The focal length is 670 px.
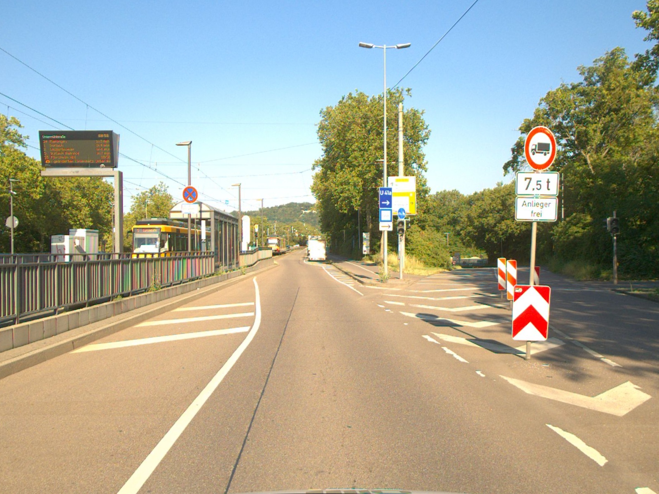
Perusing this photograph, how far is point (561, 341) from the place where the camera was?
482 inches

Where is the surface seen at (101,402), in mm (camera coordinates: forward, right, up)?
(7052, -2418, -1573)

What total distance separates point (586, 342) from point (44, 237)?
6623 cm

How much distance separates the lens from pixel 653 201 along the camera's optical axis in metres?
34.3

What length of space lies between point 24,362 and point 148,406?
2.60 m

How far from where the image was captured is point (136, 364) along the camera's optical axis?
31.0 feet

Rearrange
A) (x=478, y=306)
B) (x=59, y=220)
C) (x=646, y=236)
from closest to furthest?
(x=478, y=306) < (x=646, y=236) < (x=59, y=220)

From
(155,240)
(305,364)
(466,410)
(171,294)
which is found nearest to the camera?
(466,410)

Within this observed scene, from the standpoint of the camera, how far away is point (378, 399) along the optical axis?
7.22 meters

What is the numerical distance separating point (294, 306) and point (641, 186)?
25732 mm

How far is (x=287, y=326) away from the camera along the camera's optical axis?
14.7 m

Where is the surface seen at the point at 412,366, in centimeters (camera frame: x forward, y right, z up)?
(947, 118, -162)

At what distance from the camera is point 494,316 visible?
1740 centimetres

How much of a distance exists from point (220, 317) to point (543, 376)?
9429 millimetres

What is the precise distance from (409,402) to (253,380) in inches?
86.7

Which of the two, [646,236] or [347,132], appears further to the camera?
[347,132]

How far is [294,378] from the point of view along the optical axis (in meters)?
8.37

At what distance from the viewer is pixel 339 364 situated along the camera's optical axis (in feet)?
31.5

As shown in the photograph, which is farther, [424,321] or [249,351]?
[424,321]

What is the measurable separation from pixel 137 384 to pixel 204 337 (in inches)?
176

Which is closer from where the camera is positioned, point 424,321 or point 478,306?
point 424,321

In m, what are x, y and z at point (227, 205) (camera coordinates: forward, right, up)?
(64.00, -9.80, 3.84)

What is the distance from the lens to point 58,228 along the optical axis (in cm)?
7893
